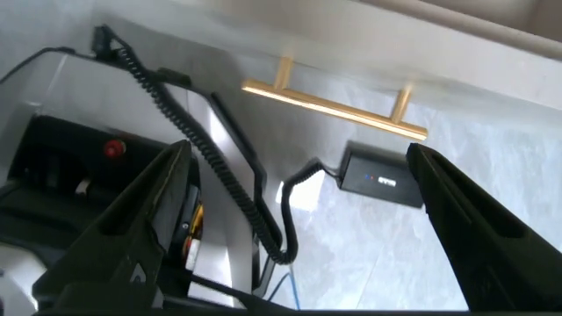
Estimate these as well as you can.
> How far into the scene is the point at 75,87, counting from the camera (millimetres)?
412 millimetres
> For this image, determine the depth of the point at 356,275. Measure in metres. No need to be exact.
0.84 metres
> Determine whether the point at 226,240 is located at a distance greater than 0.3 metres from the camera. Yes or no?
yes
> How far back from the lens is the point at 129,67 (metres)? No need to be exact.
0.39 metres
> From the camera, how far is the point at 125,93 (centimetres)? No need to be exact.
41 centimetres
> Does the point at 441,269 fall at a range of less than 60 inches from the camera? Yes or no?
yes
